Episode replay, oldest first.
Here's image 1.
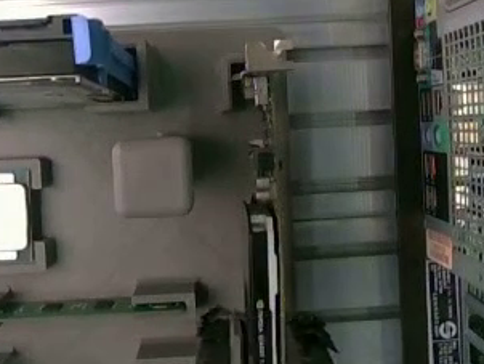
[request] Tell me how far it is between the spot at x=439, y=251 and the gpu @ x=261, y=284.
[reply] 11.1 centimetres
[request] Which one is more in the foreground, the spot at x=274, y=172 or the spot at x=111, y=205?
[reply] The spot at x=274, y=172
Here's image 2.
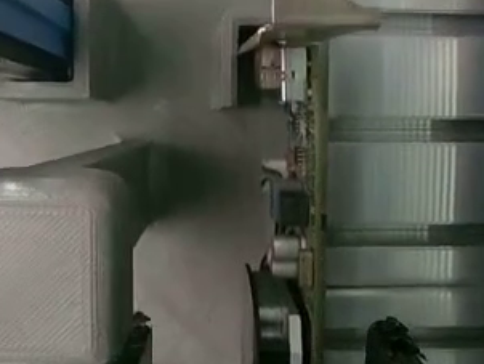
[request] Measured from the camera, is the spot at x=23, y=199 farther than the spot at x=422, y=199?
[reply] No
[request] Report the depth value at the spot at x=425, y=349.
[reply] 24.6 centimetres
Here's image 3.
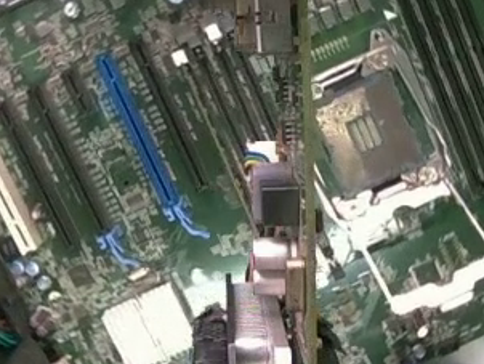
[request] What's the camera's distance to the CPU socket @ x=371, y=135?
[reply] 35.7 centimetres
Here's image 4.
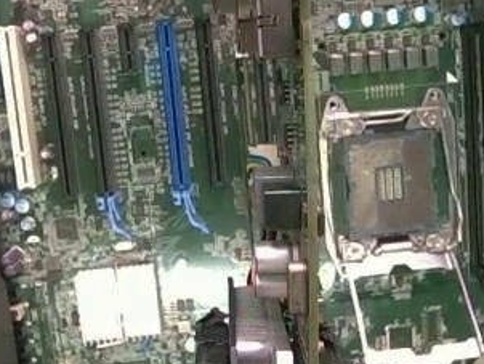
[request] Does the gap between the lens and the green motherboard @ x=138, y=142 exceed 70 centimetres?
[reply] No
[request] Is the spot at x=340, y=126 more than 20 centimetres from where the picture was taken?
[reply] Yes
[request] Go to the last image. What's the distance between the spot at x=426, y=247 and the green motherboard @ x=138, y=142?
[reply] 17.1 centimetres
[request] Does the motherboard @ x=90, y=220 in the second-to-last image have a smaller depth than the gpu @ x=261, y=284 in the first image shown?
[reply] No
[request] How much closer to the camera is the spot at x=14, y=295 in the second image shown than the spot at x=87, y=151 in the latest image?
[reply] 25.4 centimetres
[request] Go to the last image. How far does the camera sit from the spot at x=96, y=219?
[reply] 35.1 centimetres
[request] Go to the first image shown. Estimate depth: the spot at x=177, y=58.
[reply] 36.8 centimetres
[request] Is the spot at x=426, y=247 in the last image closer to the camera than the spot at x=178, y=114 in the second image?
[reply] No
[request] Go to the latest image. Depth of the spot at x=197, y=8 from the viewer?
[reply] 33.5 centimetres
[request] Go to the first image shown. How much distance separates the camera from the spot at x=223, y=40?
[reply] 36.8 centimetres
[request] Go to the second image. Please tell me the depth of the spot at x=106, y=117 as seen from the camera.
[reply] 22.6 centimetres
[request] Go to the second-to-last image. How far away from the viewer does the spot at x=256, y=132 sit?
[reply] 35.3 centimetres
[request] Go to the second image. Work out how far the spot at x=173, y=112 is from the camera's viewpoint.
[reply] 22.7 centimetres
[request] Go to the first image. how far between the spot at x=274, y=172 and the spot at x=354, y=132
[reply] 10.1 centimetres
